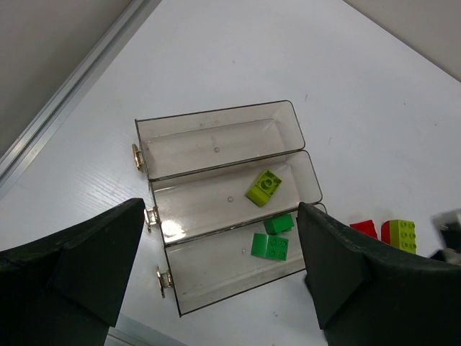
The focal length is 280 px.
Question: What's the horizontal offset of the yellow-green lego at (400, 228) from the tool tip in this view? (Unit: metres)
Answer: right by 0.278m

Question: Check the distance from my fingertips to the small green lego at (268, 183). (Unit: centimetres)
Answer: approx. 28.9cm

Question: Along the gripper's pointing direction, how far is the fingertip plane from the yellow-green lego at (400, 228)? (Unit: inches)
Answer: approx. 5.5in

